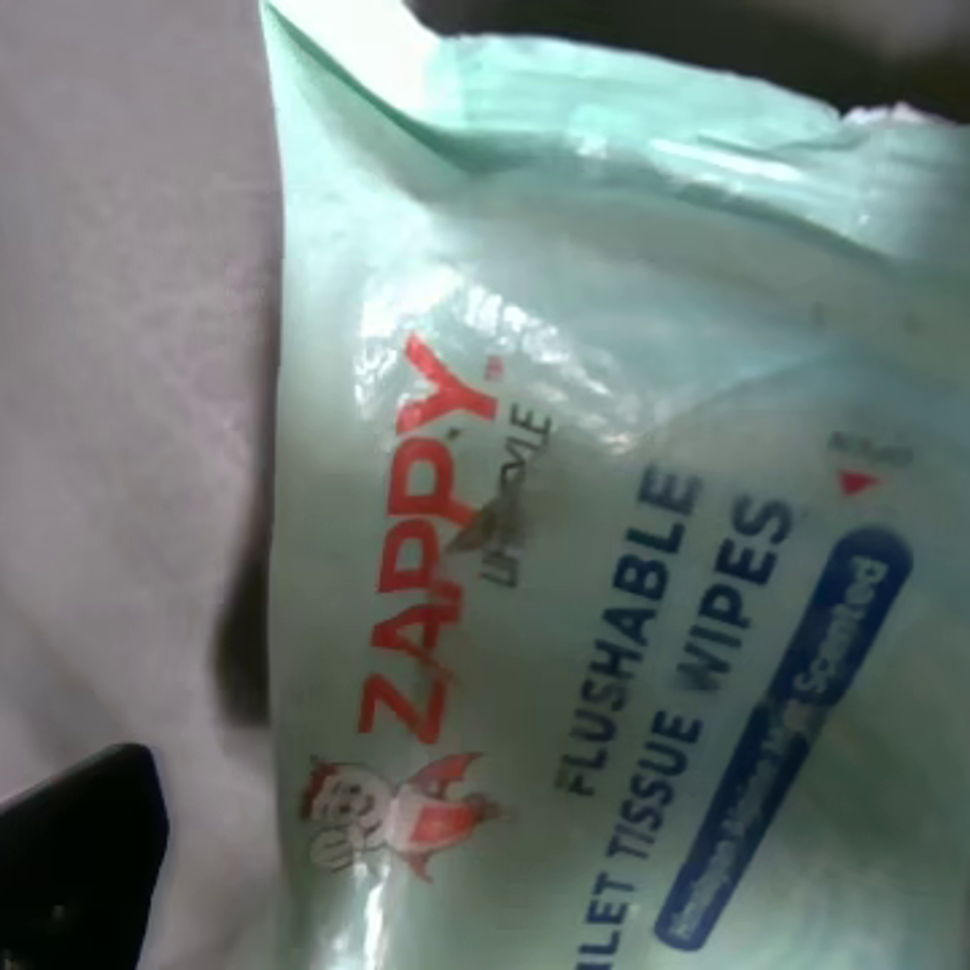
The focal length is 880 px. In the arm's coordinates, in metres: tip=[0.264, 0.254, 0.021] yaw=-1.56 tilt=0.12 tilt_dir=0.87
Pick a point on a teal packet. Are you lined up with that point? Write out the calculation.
Teal packet: at (847, 440)
Where the gripper would land: (570, 765)
Gap right in the image ~ 0.023 m
Gap up in the image ~ 0.044 m
Image right, in the arm's axes = (cos(yaw), sin(yaw)) = (cos(-1.56), sin(-1.56)) = (0.011, -1.000)
Image up, in the arm's axes = (-sin(yaw), cos(yaw)) = (1.000, 0.011)
Move = gap right * image right + gap up * image up = 0.023 * (0.011, -1.000) + 0.044 * (1.000, 0.011) = (0.044, -0.023) m
Goal = tip + move = (0.264, 0.254) + (0.044, -0.023) = (0.308, 0.231) m
Length of the move = sqrt(0.044**2 + (-0.023)**2) = 0.050 m
Lined up (within 0.02 m)? 0.050 >= 0.02, so no
